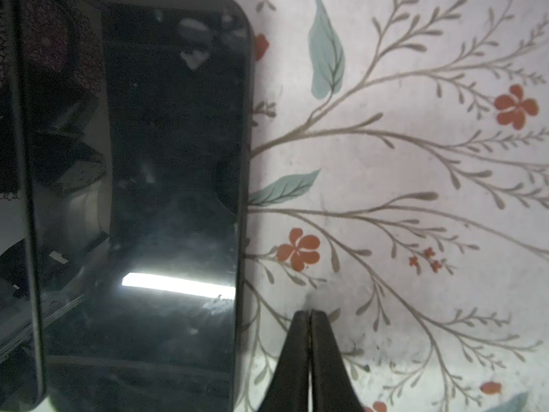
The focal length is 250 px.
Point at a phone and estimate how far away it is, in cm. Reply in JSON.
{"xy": [134, 61], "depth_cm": 7.7}
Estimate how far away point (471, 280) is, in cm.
9.6
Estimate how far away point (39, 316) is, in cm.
8.9
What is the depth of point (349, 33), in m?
0.086
